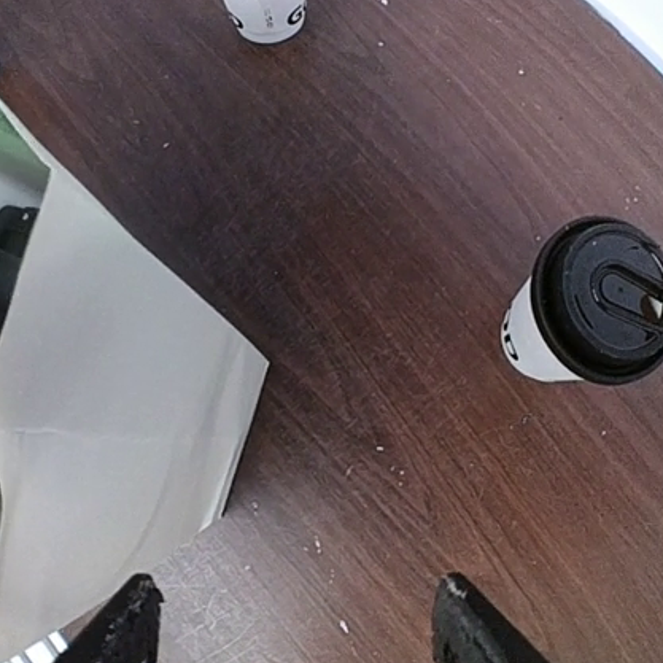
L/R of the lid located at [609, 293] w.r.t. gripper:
right
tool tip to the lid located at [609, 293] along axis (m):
0.158
